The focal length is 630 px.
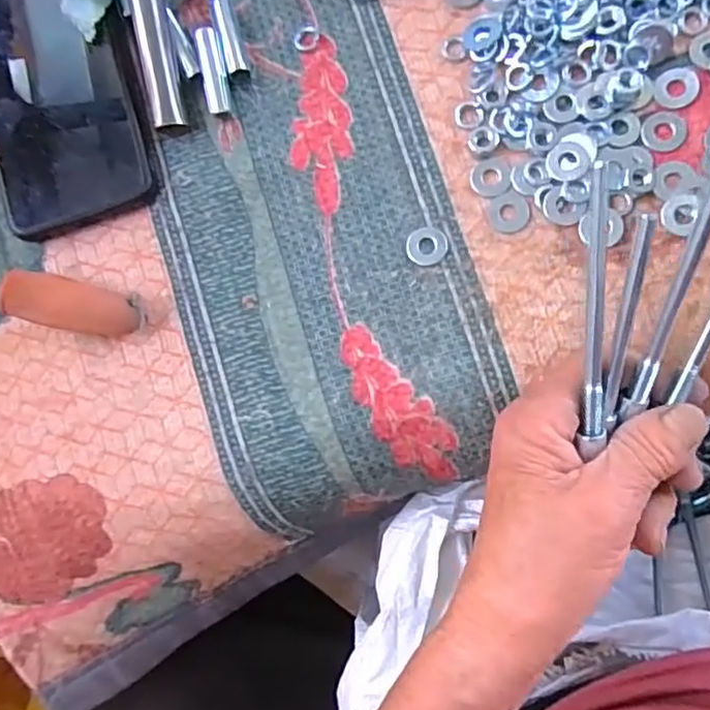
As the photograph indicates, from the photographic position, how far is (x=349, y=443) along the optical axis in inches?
11.44

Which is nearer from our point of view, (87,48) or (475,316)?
(475,316)

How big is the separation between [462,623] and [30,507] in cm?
21.9

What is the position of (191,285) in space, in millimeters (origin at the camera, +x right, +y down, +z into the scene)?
(-79, -34, 309)

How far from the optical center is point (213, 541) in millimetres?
316

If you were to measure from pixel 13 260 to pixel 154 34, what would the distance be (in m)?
0.134

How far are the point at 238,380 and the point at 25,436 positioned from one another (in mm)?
114

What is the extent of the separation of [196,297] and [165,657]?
0.200 metres

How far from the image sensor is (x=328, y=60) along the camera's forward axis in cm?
31.2

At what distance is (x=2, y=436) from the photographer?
0.325 meters

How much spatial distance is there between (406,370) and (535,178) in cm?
10.6

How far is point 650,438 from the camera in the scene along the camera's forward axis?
22.9cm

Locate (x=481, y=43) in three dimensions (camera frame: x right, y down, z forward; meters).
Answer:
(0.060, -0.148, 0.295)

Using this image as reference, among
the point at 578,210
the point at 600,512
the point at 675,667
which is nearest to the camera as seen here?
the point at 600,512

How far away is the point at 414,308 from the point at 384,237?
0.124 feet

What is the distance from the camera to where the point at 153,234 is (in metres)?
0.315

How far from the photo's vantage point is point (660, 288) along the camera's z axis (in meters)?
0.270

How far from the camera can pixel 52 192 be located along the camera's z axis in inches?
12.34

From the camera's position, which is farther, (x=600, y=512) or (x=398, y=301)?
(x=398, y=301)

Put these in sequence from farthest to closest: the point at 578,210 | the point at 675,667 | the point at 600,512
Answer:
the point at 675,667 > the point at 578,210 > the point at 600,512

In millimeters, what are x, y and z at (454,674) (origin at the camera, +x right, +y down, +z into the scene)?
(35, 112, 224)

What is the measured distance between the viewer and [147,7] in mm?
305

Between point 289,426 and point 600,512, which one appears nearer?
point 600,512
